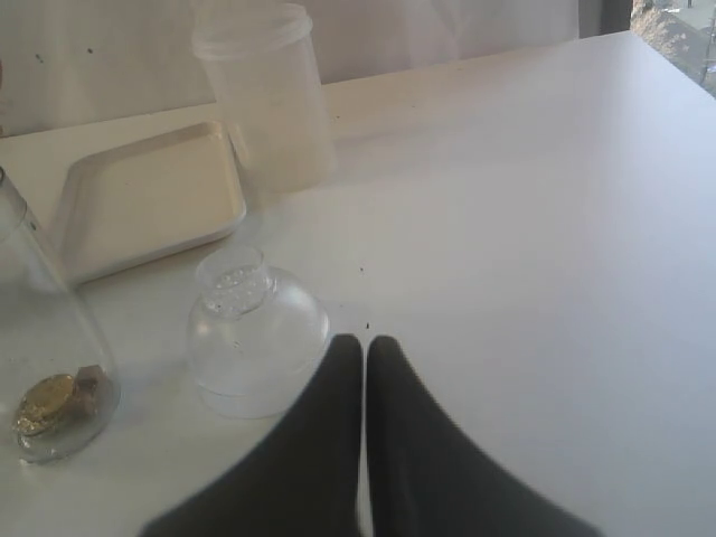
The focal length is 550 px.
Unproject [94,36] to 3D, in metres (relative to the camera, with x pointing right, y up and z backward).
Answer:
(-0.326, 0.259, -0.693)

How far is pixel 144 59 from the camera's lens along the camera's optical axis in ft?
2.328

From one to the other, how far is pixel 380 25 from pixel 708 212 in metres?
0.439

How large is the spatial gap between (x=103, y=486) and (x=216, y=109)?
52.0 cm

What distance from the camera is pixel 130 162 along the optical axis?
621 mm

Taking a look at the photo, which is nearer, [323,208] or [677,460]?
[677,460]

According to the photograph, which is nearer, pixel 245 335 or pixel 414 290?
pixel 245 335

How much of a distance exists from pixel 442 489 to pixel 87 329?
13.34 inches

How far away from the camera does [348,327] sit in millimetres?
361

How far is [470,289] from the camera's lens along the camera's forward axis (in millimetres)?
370

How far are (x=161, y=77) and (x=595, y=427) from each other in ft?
2.160

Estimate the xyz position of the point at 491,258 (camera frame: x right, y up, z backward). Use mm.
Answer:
(95, -10, -391)

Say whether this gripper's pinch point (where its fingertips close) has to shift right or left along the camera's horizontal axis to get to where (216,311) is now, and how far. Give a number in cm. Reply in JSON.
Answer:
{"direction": "left", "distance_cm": 7.9}

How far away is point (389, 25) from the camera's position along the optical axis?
68.2 centimetres

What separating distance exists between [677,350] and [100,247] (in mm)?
446

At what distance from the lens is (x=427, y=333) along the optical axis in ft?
1.132

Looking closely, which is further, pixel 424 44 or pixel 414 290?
pixel 424 44

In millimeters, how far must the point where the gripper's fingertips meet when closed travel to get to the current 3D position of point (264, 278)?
201

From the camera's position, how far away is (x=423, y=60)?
0.707m

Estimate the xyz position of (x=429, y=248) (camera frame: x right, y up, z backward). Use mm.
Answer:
(54, -3, -412)

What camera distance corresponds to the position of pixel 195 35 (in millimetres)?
458

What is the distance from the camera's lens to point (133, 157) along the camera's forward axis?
2.075 feet

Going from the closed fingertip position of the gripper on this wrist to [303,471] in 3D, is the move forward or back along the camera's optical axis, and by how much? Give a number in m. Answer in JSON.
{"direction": "back", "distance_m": 0.051}

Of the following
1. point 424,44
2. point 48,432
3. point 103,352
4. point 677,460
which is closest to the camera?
point 677,460

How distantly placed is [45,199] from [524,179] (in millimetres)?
485

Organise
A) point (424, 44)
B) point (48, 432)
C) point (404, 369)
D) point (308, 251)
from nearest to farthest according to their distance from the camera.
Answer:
1. point (404, 369)
2. point (48, 432)
3. point (308, 251)
4. point (424, 44)

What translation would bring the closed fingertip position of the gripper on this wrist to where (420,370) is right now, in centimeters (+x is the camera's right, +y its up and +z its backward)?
(3.5, -4.0, -20.3)
